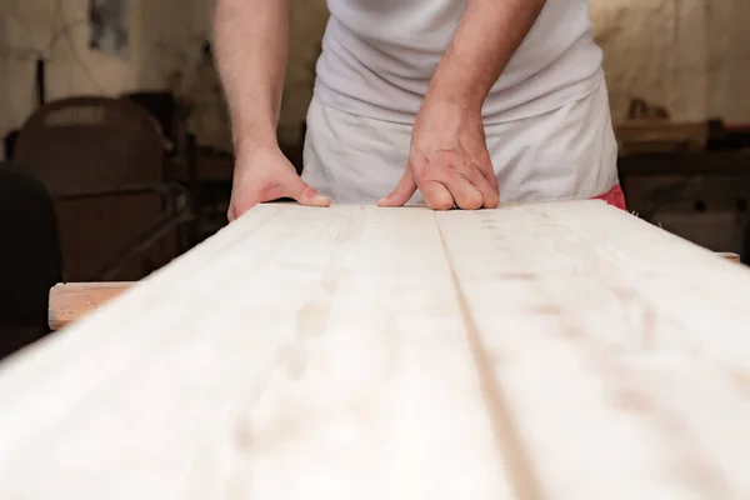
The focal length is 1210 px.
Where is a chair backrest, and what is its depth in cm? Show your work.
Pixel: (91, 145)
Edge pixels: (16, 144), (163, 148)
Span in pixels = √((163 − 16)² + (148 − 144)²) = 147 px
True span ≈ 43.0 cm
Distance = focal length × true span ÷ span in pixels = 1210 × 43.0 ÷ 147 = 353.9 cm
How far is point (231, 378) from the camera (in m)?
0.708
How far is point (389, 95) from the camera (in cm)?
149.1
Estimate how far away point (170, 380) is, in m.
0.705
